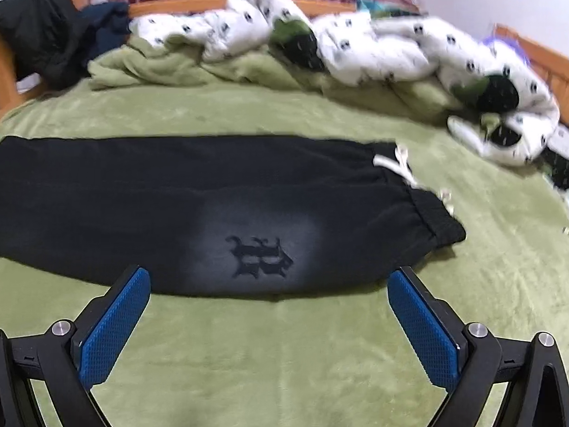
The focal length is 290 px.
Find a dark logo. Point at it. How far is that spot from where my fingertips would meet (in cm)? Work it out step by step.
Where the fingertips would meet: pixel (271, 265), depth ≈ 12.9 cm
Dark logo: pixel (257, 258), depth ≈ 30.1 cm
Forward = object depth − fingertip depth = 30.1 − 12.9 = 17.2 cm
Right of the fingertips ≈ -1.3 cm
Down from the fingertips ≈ 4.1 cm
Total distance = √(forward² + right² + down²) = √(17.2² + (-1.3)² + 4.1²) = 17.7 cm
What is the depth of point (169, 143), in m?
0.505
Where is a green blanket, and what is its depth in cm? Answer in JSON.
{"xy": [316, 384], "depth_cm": 21.1}
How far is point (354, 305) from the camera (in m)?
0.281
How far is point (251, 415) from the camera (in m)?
0.185
